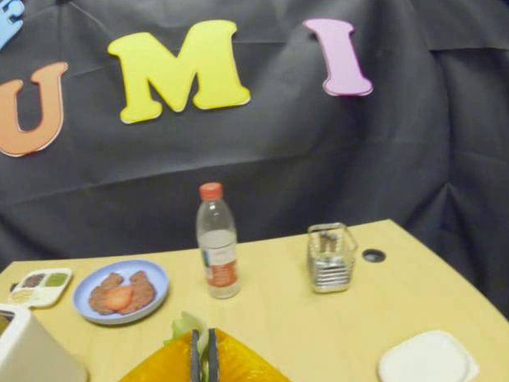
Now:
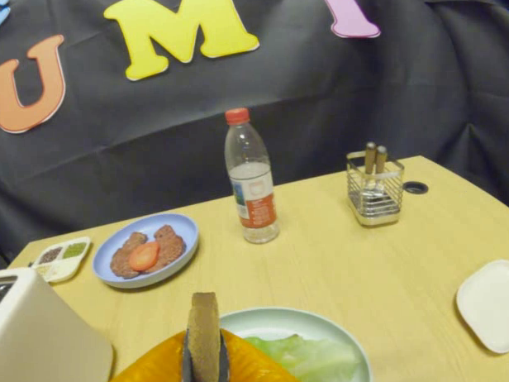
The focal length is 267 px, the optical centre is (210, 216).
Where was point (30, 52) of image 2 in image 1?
[35, 75]
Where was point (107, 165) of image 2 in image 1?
[93, 202]
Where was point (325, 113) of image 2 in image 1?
[304, 172]
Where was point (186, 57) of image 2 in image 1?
[178, 106]
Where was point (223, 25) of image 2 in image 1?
[219, 75]
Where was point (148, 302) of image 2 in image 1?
[119, 338]
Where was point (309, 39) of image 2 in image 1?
[299, 95]
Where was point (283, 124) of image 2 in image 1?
[260, 182]
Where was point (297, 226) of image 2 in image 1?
[255, 287]
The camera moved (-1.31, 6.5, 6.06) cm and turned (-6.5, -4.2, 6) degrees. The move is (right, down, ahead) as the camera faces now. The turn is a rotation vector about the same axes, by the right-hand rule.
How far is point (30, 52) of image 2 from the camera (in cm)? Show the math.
Same point in image 1: (35, 75)
Lens distortion: too large to triangulate
Depth ≈ 51.4 cm
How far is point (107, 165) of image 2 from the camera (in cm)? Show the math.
Same point in image 1: (93, 202)
Lens distortion: too large to triangulate
Depth ≈ 71.0 cm
